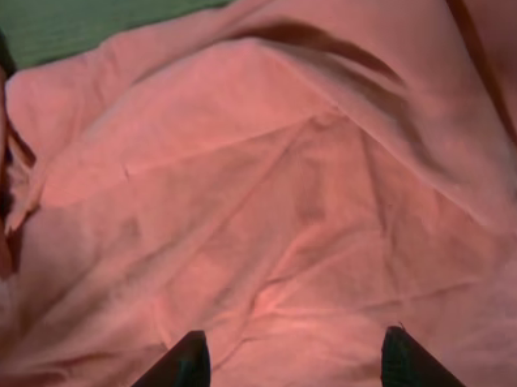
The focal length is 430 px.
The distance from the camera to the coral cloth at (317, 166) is 25.5 cm.
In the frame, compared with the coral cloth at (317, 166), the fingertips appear lower.
